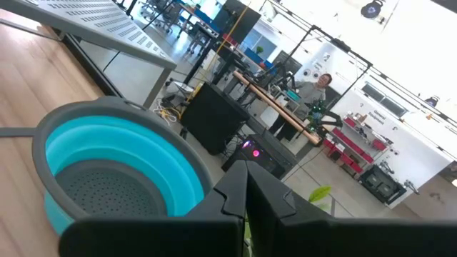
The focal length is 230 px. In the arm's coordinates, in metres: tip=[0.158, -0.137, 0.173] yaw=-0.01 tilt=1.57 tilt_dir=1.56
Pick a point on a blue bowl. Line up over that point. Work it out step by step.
Blue bowl: at (114, 168)
Going straight down, the gripper lands: below the picture
Error right in the picture ≈ -0.069 m
Error up in the picture ≈ 0.175 m
Picture right, in the arm's axes = (cos(yaw), sin(yaw)) = (cos(-0.01), sin(-0.01)) = (1.000, -0.010)
Picture up, in the arm's axes = (-sin(yaw), cos(yaw)) = (0.010, 1.000)
Move = error right × picture right + error up × picture up = -0.069 × (1.000, -0.010) + 0.175 × (0.010, 1.000) = (-0.067, 0.176) m
Target = tip + move = (0.158, -0.137) + (-0.067, 0.176) = (0.091, 0.039) m
Length of the move = √((-0.067)² + 0.176²) = 0.188 m
Lined up before the move (within 0.02 m)? 0.188 ≥ 0.02, so no
